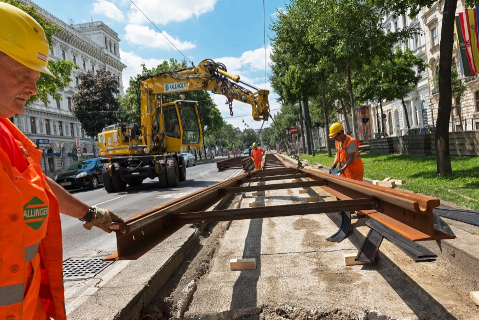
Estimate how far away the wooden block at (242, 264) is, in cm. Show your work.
Edge pixels: (229, 264), (256, 263)
Actual size ≈ 28.4 cm
Size in the image = √((256 − 229)² + (264 − 263)²) = 27 px
Focal length ≈ 360 px
Depth = focal length × actual size ÷ size in the image = 360 × 28.4 ÷ 27 = 378.7 cm
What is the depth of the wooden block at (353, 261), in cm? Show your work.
Edge pixels: (344, 263), (370, 261)
Actual size ≈ 26.6 cm
Size in the image = √((370 − 344)² + (263 − 261)²) = 26 px
Depth = focal length × actual size ÷ size in the image = 360 × 26.6 ÷ 26 = 368.3 cm
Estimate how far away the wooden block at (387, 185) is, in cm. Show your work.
Edge pixels: (378, 184), (395, 184)
Actual size ≈ 36.2 cm
Size in the image = 395 − 378 = 17 px
Depth = focal length × actual size ÷ size in the image = 360 × 36.2 ÷ 17 = 766.6 cm
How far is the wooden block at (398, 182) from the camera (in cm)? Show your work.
Edge pixels: (389, 181), (405, 181)
Actual size ≈ 38.1 cm
Size in the image = 405 − 389 = 16 px
Depth = focal length × actual size ÷ size in the image = 360 × 38.1 ÷ 16 = 857.2 cm
